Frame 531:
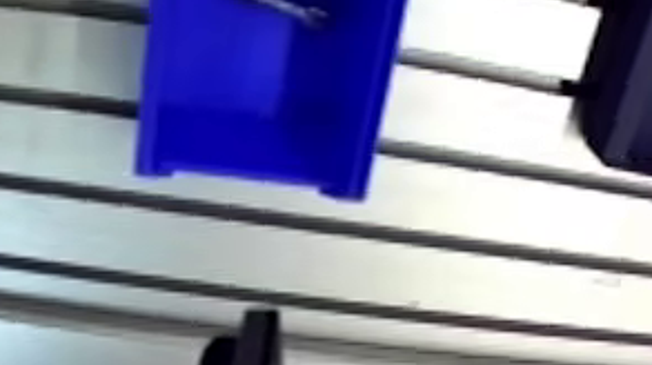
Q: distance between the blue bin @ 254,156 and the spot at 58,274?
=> 14.5 cm.
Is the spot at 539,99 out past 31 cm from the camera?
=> Yep.
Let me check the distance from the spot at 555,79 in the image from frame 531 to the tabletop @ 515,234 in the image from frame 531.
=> 9.1 cm.
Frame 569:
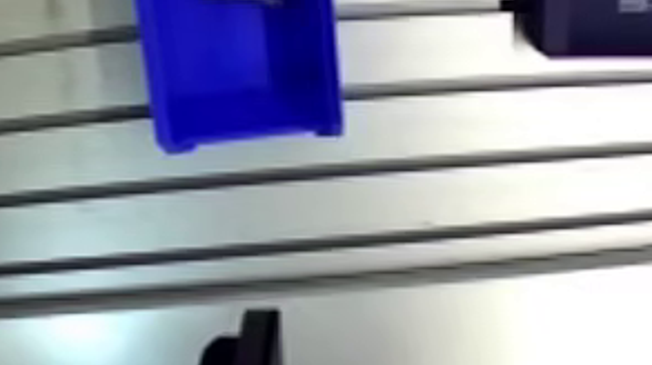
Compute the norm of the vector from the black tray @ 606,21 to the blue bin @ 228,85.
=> 23.9 cm.
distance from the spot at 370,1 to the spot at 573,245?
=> 22.0 cm.
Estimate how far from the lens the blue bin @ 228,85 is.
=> 51.6 cm.
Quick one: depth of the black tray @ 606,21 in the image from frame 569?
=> 51.1 cm.
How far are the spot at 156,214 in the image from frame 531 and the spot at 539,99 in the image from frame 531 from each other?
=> 21.1 cm.
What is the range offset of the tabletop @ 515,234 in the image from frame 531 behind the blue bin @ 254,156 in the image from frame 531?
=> 6.3 cm.
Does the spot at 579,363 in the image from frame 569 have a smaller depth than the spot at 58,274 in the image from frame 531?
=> Nope.
